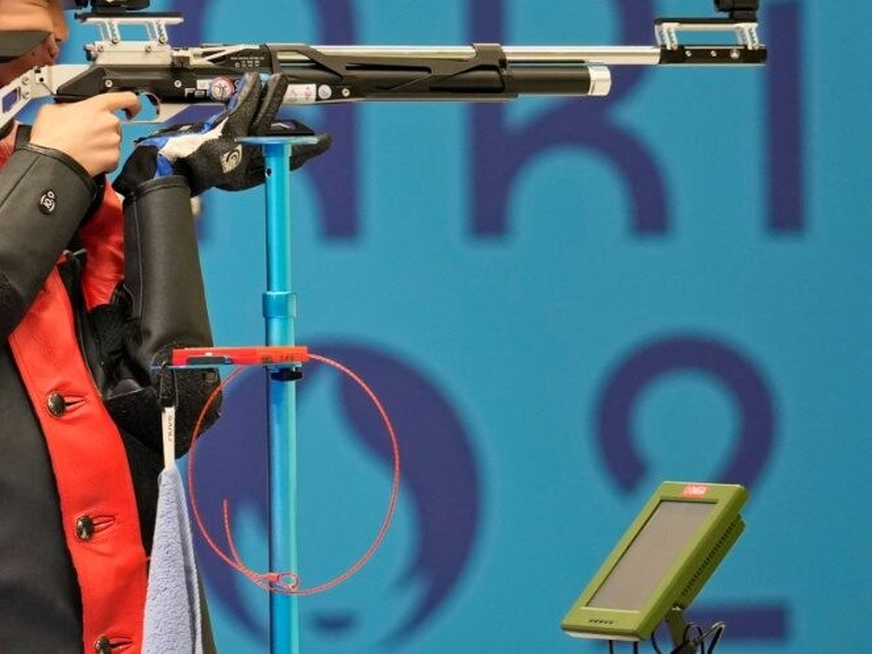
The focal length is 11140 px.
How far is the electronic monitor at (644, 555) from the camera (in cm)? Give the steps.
Edges: (728, 483), (613, 641)
Real span ≈ 18.8 cm
Span in the image = √((728 - 613)² + (641 - 483)²) = 195 px
Distance = focal length × real span / span in the image = 11140 × 18.8 / 195 = 1074.0 cm
